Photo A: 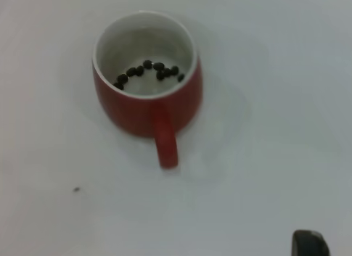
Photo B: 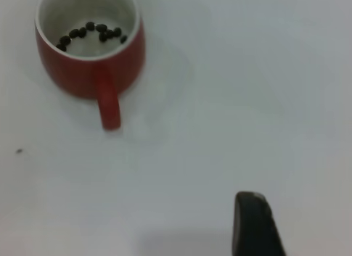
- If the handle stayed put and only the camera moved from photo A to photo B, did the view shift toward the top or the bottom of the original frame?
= the bottom
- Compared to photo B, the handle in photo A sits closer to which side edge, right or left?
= right
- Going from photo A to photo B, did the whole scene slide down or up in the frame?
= up
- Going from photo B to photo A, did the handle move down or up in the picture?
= down
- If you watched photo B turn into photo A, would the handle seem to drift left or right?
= right
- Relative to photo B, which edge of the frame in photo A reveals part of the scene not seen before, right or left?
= left
